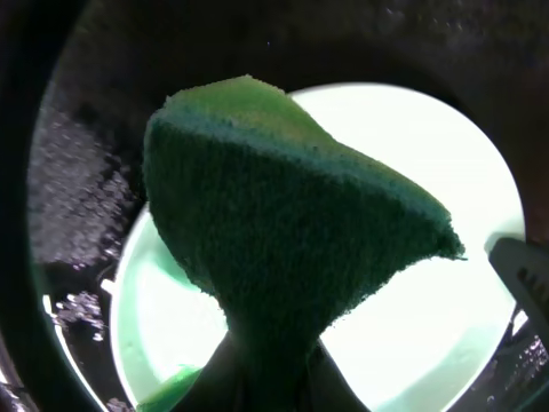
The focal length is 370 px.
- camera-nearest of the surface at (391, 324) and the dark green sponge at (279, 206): dark green sponge at (279, 206)
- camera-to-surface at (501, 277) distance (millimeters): 176
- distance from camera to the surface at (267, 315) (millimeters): 72
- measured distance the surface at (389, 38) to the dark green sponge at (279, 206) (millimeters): 117
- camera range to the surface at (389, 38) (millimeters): 151
